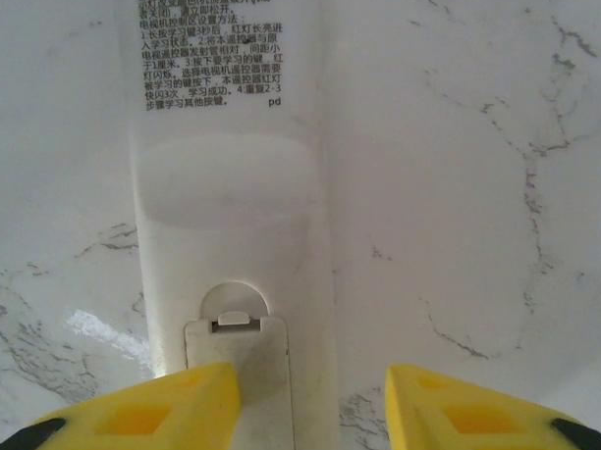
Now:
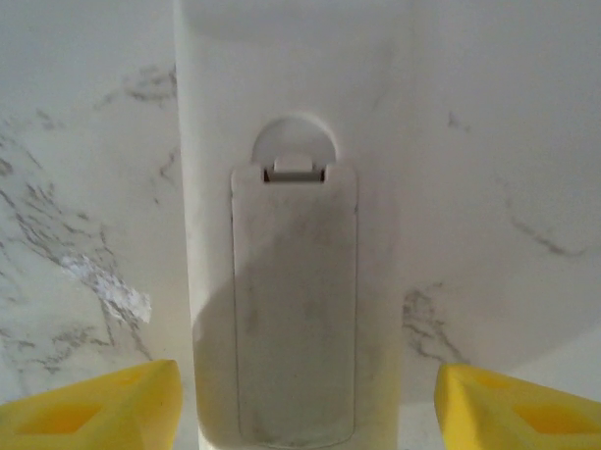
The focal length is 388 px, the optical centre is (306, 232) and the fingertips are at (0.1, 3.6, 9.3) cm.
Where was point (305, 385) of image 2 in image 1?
out of view
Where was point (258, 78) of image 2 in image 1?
[201, 253]
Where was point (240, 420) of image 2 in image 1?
out of view
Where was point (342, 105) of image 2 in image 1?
[270, 269]
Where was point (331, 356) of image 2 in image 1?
out of view
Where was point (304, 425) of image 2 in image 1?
out of view
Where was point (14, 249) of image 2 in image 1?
[7, 377]
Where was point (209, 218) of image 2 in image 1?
[169, 362]
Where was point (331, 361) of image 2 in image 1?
out of view
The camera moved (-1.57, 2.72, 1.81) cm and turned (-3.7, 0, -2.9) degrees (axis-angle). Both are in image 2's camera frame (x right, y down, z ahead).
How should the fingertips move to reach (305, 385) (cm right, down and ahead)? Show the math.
Match in image 1: out of view, so can't triangulate
Depth ≈ 8.4 cm
Right of the camera = (x - centre x) · depth / focal length = (305 - 306) · 8.4 / 388 = 0.0 cm
Down from the camera = (y - centre y) · depth / focal length = (385 - 232) · 8.4 / 388 = 3.3 cm
Offset = (right, down, depth) - fingertips = (0.0, 3.3, 8.4) - (0.1, 3.6, 9.3) = (-0.1, -0.3, -0.9) cm
Is that point where the fingertips would close? yes
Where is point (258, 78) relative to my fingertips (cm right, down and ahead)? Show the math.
Match in image 1: (201, 253)
Lens distortion: small
Without the rotation = (201, 253) rotated by (3.7, 0, 2.9) degrees = (201, 223)
Disparity in y = 223 - 78 = 145 px
Pixels from centre = 223 - 232 = -9 px
Depth = (focal length · move down - pixels from centre · move ahead) / disparity = (388 · 2.72 - (-9) · 1.81) / 145 = (1055.36 - (-16.29)) / 145 = 1071.65 / 145 = 7.4 cm
Right of the camera = (x - centre x) · depth / focal length = (258 - 306) · 7.4 / 388 = -0.9 cm
Down from the camera = (y - centre y) · depth / focal length = (78 - 232) · 7.4 / 388 = -2.9 cm
Offset = (right, down, depth) - fingertips = (-0.9, -2.9, 7.4) - (0.1, 3.6, 9.3) = (-1.0, -6.5, -1.9) cm
Is that point where the fingertips would close? no
